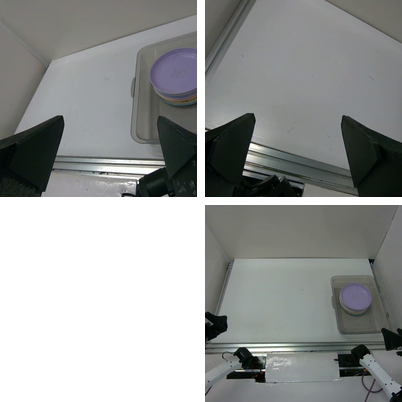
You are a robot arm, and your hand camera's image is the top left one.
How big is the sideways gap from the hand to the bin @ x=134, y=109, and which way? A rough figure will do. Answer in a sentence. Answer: To be in line with the bin @ x=134, y=109, the fingertips should slide 7cm right.
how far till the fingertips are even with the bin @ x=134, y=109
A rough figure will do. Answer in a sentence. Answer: Ignoring sideways offset, the bin @ x=134, y=109 is ahead of the fingertips along the gripper's pointing direction by 24cm.
